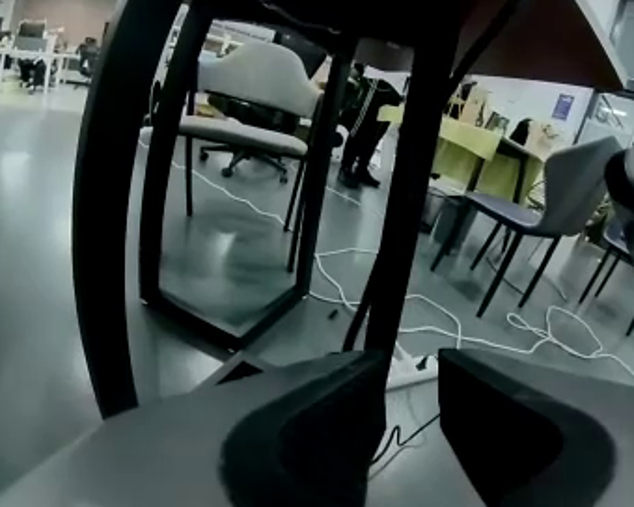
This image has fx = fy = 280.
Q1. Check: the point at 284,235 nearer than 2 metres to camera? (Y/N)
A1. Y

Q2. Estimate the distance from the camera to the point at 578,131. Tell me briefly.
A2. It's 2.88 metres away.

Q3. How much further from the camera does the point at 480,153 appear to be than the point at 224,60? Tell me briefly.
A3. The point at 480,153 is 0.23 metres farther back.

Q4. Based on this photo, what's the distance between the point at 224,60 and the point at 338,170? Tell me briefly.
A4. Straight line: 1.84 metres.

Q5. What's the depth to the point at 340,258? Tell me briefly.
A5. 1.22 metres.

